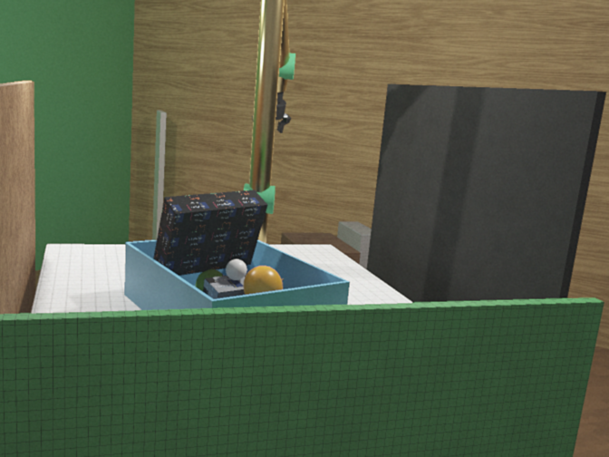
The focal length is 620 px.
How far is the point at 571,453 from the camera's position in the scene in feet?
3.37

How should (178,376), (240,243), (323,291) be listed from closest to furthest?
1. (178,376)
2. (323,291)
3. (240,243)

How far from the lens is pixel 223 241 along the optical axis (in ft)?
4.35

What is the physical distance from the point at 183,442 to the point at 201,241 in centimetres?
55.5

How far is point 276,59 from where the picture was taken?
158.4 cm

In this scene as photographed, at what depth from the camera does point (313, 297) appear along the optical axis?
1.16 m

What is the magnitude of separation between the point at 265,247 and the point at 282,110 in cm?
61.2

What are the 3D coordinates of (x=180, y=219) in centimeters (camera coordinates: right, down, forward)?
(-24.5, -1.7, 122.3)

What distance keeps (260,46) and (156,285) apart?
702 mm

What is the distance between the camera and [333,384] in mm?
851

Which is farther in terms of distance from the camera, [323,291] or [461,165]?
[461,165]

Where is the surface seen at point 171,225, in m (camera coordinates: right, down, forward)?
(-0.265, -0.006, 1.229)

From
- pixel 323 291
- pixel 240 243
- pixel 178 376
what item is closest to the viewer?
pixel 178 376

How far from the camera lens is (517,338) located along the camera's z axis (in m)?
0.94

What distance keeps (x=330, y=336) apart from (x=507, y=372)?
29.7 cm

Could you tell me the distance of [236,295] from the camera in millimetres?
1240

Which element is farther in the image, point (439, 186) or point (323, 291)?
point (439, 186)

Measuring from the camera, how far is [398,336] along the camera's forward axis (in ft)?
2.84

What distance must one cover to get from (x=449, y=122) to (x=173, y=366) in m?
1.08

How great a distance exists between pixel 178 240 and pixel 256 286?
0.21m

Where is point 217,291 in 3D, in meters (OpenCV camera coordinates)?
(-0.170, 0.124, 1.214)

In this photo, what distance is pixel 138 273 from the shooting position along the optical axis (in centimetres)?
128.4
